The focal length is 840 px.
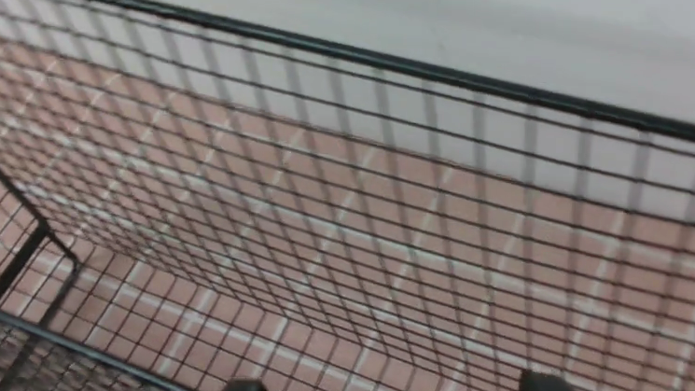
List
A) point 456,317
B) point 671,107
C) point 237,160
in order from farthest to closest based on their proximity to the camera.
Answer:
1. point 237,160
2. point 456,317
3. point 671,107

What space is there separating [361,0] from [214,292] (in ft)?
0.602

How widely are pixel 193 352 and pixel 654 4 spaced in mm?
288

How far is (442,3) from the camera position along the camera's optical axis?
0.393m

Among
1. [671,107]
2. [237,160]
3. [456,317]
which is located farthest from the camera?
[237,160]

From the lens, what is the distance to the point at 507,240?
471mm

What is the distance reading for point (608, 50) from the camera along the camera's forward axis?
1.215 ft

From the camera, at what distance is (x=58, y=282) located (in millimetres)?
504

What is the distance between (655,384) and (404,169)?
192mm

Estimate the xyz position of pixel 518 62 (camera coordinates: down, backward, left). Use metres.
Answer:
(-0.063, -0.403, -0.081)

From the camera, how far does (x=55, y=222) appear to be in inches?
20.81

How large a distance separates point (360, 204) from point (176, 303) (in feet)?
0.396

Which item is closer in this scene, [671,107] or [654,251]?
[671,107]

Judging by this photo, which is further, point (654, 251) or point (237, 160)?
point (237, 160)

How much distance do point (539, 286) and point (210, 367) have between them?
182 millimetres

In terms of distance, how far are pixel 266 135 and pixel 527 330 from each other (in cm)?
21.1

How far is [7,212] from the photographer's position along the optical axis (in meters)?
0.537

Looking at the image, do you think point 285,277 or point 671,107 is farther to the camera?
point 285,277

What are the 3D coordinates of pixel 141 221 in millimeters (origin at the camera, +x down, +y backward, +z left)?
(16, -518, 126)

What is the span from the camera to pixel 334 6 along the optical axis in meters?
0.432

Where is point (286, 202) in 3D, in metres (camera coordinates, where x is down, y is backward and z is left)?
(0.004, -0.510, 0.036)

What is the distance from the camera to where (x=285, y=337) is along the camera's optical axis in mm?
455

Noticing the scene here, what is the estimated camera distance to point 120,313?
1.583ft
